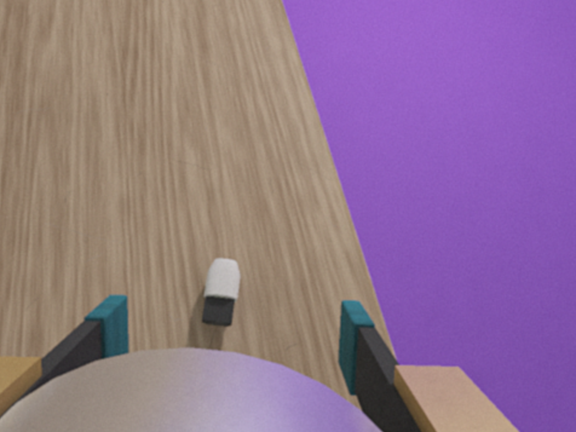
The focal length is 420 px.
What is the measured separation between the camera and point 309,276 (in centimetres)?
21.4

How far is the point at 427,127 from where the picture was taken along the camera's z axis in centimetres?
151.9

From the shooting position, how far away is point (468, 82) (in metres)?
1.648

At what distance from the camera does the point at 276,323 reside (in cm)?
20.1

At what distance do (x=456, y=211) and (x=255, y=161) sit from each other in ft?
4.123

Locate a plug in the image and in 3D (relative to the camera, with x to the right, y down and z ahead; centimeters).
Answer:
[220, 293], at (-3.1, 3.6, 19.2)

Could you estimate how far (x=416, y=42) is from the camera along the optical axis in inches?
67.65

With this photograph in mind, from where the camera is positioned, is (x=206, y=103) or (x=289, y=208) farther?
(x=206, y=103)

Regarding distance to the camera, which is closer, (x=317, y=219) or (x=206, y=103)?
(x=317, y=219)

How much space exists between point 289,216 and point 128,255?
0.086 m

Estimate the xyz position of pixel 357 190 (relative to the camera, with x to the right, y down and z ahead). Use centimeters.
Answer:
(22.0, -8.0, 135.9)

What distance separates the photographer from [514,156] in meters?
1.506

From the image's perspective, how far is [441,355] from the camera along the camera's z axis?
1.151 metres

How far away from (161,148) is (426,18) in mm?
1856

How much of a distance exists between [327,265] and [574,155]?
1.665 meters

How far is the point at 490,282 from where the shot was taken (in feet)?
4.167

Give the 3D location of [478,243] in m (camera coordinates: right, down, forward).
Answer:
(0.582, 0.086, 1.326)
